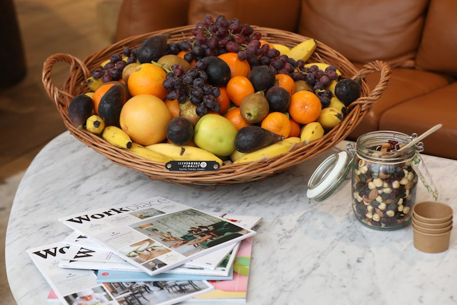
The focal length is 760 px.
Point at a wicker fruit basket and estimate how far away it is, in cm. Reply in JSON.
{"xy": [228, 169], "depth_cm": 133.9}
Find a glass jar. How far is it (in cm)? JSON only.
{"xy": [383, 180], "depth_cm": 124.4}
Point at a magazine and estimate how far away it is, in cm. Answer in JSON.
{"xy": [156, 232], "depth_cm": 127.6}
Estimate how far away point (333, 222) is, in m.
1.338
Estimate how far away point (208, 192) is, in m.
1.468
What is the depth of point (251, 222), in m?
1.319
